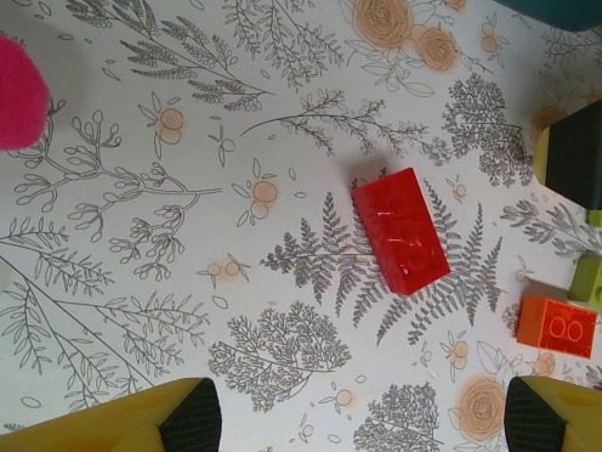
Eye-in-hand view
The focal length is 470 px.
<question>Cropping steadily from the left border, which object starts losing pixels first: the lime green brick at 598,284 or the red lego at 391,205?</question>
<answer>the red lego</answer>
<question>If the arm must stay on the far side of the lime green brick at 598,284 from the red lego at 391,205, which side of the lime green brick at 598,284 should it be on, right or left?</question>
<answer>right</answer>
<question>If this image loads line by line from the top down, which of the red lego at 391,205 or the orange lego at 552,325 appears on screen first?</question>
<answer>the red lego</answer>
